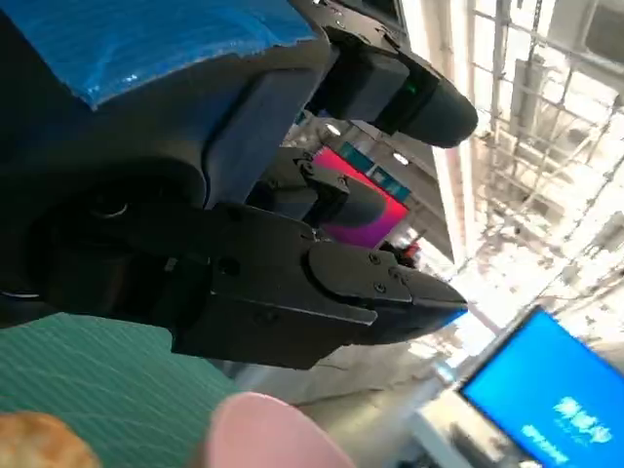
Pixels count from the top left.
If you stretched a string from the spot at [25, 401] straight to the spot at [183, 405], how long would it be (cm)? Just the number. 15.5
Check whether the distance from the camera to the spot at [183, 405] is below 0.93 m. yes
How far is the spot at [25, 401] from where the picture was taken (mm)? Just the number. 258
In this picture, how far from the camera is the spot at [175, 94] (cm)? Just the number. 5.6
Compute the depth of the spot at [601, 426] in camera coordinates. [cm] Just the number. 93.8
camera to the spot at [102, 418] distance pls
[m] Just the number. 0.295
